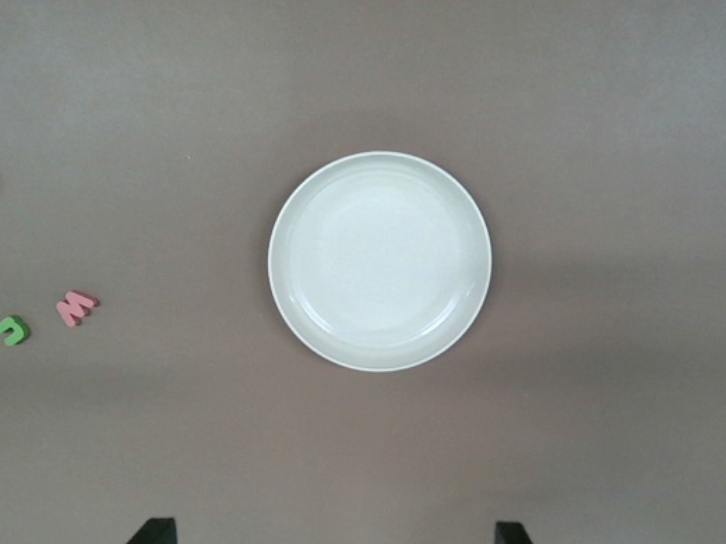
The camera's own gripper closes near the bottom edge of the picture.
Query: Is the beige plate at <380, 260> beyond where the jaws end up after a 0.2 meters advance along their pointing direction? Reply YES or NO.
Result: YES
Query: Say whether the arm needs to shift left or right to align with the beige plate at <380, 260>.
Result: right
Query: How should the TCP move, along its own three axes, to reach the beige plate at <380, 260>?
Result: right by 0.018 meters / up by 0.091 meters / forward by 0.345 meters
